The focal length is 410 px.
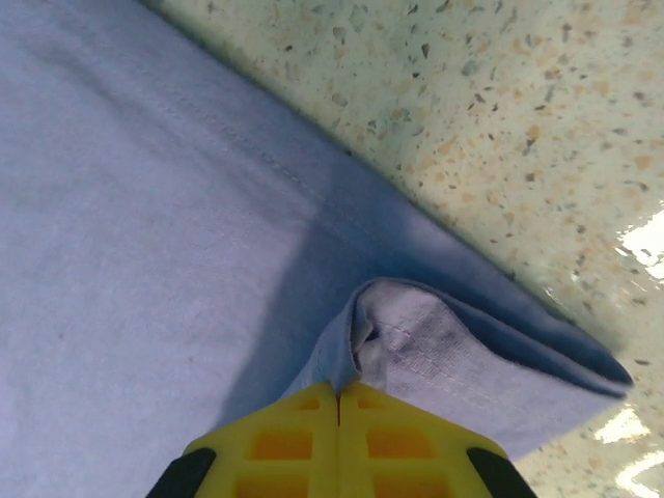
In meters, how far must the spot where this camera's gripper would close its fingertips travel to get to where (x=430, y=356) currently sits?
0.038

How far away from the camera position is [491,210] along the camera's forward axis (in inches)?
4.15

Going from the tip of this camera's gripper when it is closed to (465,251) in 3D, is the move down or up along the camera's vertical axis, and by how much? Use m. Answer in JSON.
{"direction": "up", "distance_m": 0.035}

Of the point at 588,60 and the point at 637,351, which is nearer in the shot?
the point at 588,60

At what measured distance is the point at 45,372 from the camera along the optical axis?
0.206 m

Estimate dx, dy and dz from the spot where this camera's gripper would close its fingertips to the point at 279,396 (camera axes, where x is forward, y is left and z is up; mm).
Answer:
(67, 23, -22)

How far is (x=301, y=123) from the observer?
10.7cm

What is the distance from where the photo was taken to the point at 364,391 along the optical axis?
0.084 metres

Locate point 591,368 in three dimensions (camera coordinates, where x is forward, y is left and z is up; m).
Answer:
(0.114, -0.073, -0.033)

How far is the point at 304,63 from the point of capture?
0.332 ft

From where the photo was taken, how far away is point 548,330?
112 millimetres

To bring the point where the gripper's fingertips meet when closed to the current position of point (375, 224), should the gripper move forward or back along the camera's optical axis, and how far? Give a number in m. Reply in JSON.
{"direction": "forward", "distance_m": 0.020}

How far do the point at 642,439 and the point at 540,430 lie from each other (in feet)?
0.106

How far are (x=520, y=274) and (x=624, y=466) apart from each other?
80 millimetres

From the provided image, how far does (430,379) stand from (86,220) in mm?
132

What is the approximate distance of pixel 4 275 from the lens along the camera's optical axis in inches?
6.96

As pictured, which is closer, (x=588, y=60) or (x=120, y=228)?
(x=588, y=60)

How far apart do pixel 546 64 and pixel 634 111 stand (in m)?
0.021

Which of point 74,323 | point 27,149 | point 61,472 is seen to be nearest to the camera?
point 27,149

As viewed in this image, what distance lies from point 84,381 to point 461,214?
7.74 inches

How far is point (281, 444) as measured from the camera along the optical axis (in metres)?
0.071

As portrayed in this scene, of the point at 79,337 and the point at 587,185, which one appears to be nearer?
the point at 587,185

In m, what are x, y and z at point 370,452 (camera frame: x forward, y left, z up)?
(0.070, -0.006, -0.034)

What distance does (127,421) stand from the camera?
8.11 inches

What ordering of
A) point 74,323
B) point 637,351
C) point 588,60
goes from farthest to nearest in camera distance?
point 74,323, point 637,351, point 588,60

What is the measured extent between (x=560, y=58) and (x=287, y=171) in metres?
0.070

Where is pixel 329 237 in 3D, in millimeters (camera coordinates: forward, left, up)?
(120, 1, 5)
